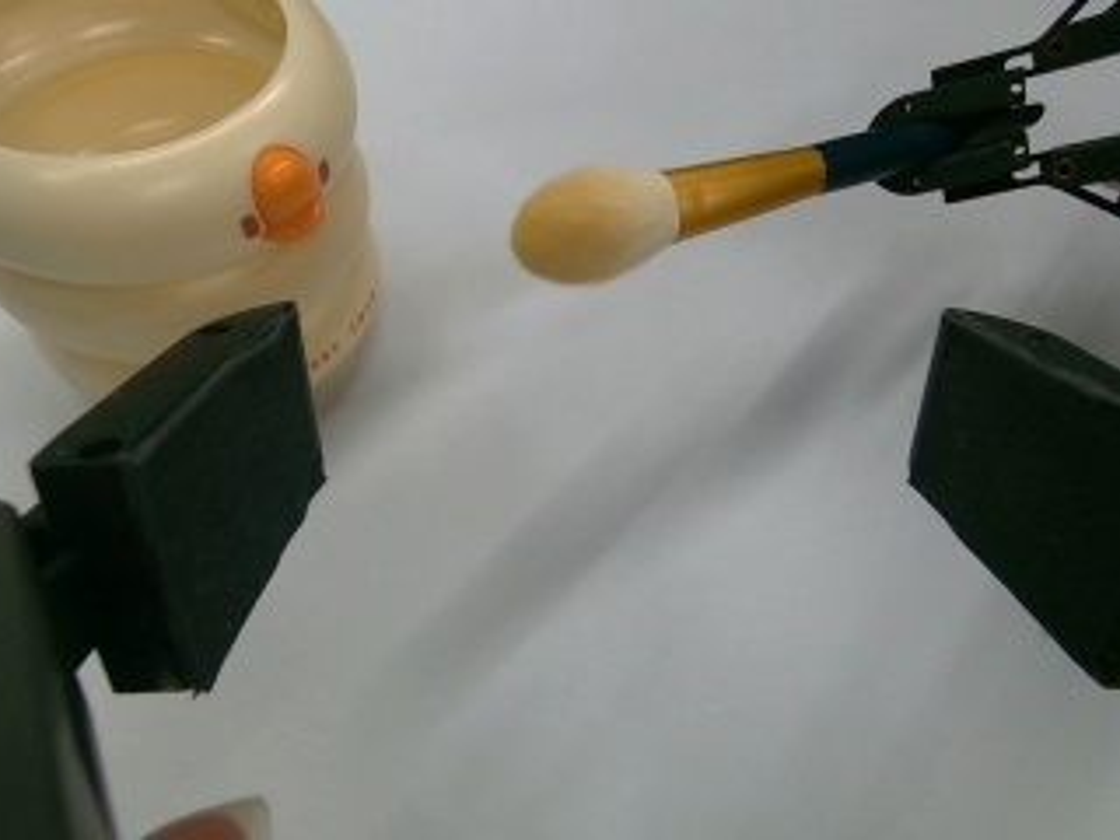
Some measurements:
If this image were displayed mirrored, would the gold ferrule show up on the left or right half?

Left.

Were the gold ferrule exchanged with an item placed at the very middle of the picture, in which direction, right or left, would the item be carried?

Right.

